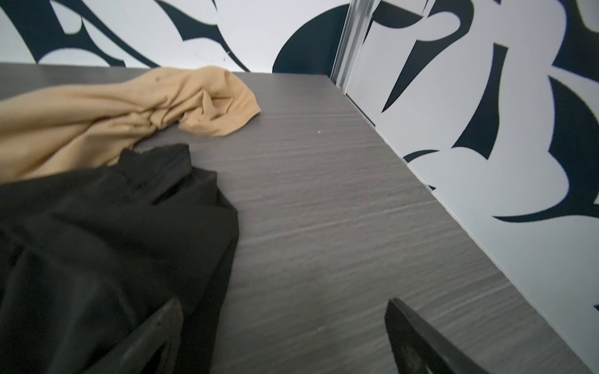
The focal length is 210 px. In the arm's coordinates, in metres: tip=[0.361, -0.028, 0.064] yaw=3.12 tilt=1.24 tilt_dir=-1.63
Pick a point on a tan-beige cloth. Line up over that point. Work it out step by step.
Tan-beige cloth: at (113, 113)
Going straight down, the gripper lands at: (275, 337)
Error right in the picture ~ -0.158 m
Error up in the picture ~ 0.157 m
Picture right, in the arm's axes = (cos(yaw), sin(yaw)) = (cos(3.12), sin(3.12)) = (-1.000, 0.022)
Picture up, in the arm's axes = (-sin(yaw), cos(yaw)) = (-0.022, -1.000)
Move = error right * picture right + error up * picture up = -0.158 * (-1.000, 0.022) + 0.157 * (-0.022, -1.000) = (0.155, -0.160) m
Goal = tip + move = (0.361, -0.028) + (0.155, -0.160) = (0.516, -0.188) m
Distance to move = sqrt(0.155**2 + (-0.160)**2) = 0.223 m
Lined up before the move (within 0.02 m)? 0.223 >= 0.02, so no
